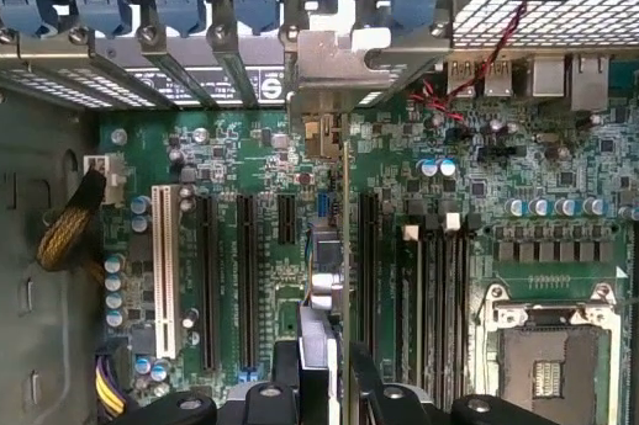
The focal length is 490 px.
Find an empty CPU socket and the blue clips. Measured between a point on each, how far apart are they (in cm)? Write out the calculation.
Empty CPU socket: pixel (543, 368), depth ≈ 25.2 cm
Blue clips: pixel (99, 5), depth ≈ 12.3 cm
Difference in the image plane ≈ 22.9 cm
Depth difference = 25.2 - 12.3 = 12.9 cm
Straight-line distance = sqrt(difference in the image plane^2 + depth difference^2) = sqrt(22.9^2 + 12.9^2) = 26.3 cm
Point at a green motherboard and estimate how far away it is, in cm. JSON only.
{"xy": [482, 178], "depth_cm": 24.7}
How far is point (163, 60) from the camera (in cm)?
14.7
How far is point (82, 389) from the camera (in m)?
0.237
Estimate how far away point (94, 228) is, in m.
0.245
